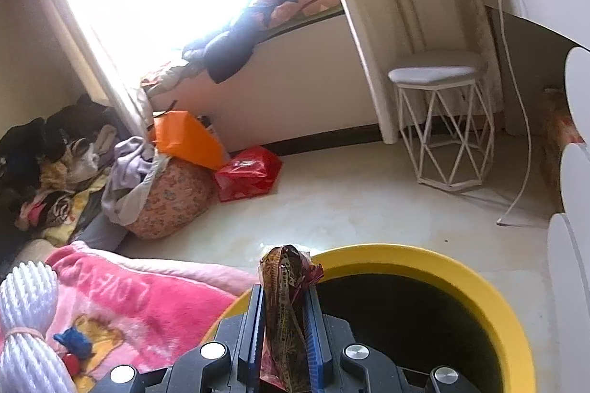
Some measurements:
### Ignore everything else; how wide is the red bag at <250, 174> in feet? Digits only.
1.2

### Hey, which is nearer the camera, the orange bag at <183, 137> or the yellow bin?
yellow bin

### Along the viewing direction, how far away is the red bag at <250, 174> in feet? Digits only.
4.7

